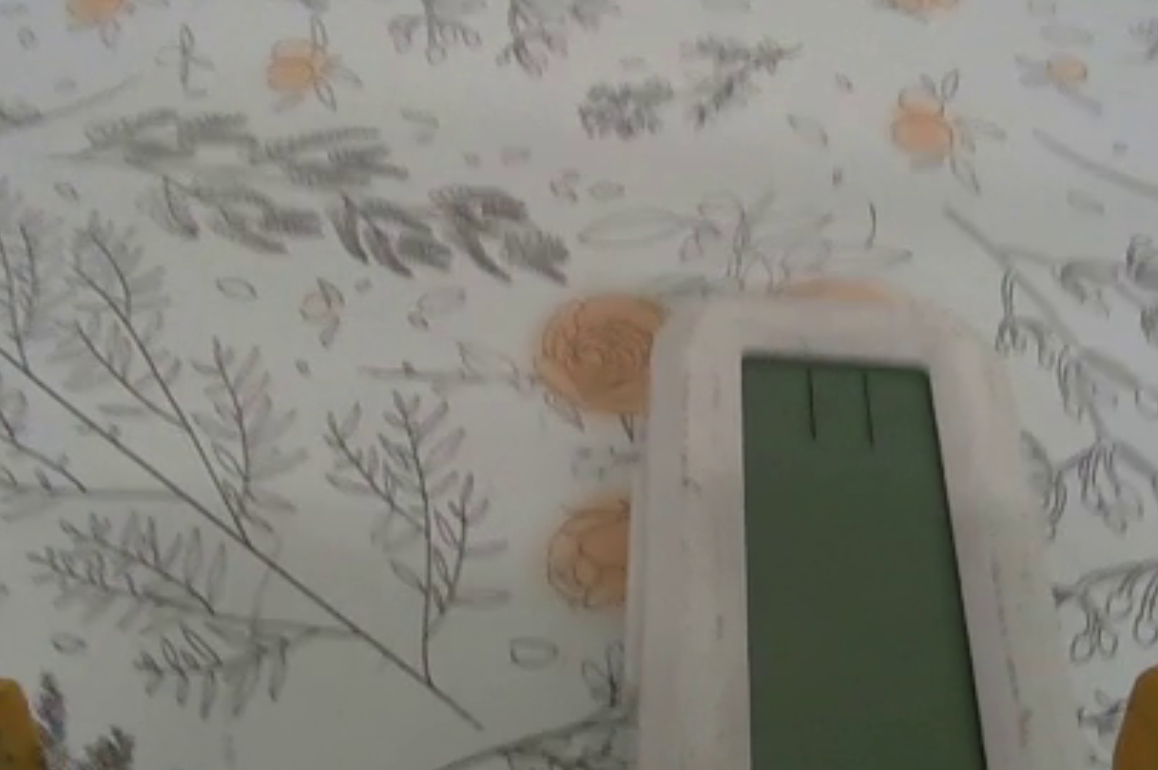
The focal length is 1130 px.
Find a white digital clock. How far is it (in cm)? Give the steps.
Location: (837, 625)
Edge pixels: (628, 627), (1056, 633)
Size in the image = √((1056 − 628)² + (633 − 627)²) = 428 px
True size ≈ 5.5 cm
Depth = focal length × true size ÷ size in the image = 1130 × 5.5 ÷ 428 = 14.5 cm
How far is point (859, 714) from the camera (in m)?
0.137
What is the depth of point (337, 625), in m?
0.176
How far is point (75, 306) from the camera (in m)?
0.216
